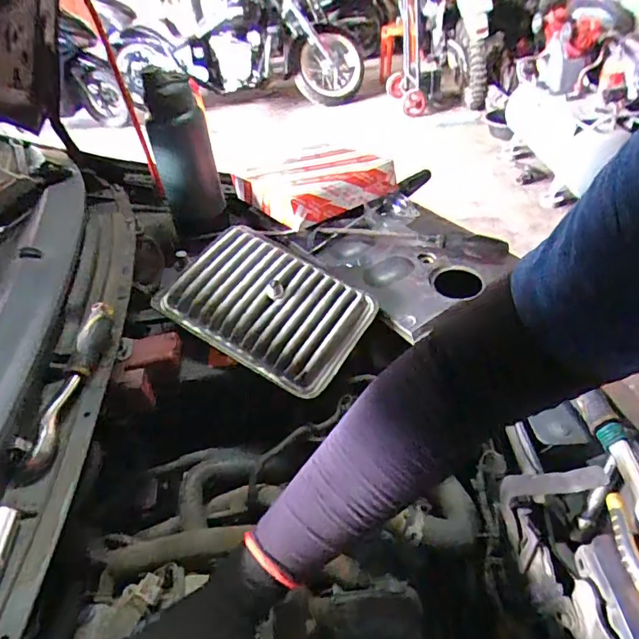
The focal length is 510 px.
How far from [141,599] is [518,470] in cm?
41.6

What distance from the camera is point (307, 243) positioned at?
739 millimetres

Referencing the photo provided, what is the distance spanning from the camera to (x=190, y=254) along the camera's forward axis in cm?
79.4

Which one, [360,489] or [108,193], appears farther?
[108,193]

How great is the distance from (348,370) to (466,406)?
11.04 inches

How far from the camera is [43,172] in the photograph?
74.6 cm

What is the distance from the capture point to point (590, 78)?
2.267 meters

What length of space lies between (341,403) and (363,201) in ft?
1.013

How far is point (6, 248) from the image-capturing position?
607 mm

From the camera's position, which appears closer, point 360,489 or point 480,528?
point 360,489

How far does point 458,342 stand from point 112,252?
0.477m

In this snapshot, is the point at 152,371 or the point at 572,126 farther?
the point at 572,126

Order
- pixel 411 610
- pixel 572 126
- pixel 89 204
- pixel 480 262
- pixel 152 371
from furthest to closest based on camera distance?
pixel 572 126 > pixel 89 204 > pixel 480 262 > pixel 152 371 > pixel 411 610

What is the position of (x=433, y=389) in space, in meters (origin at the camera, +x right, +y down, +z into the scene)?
(0.084, 0.052, 0.377)

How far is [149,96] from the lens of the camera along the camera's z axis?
68.3 centimetres

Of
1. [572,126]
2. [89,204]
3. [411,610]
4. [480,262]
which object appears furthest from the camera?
[572,126]

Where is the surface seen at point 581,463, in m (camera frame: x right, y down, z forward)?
(0.282, 0.155, 0.551)

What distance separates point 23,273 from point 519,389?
51.6 cm

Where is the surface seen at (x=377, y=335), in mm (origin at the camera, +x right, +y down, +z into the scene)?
(74, 20, 651)

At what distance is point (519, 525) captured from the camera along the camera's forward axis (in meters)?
0.489

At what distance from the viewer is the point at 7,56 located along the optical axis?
2.236 ft

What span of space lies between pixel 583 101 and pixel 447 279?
207.7 centimetres

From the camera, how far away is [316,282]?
0.643 meters
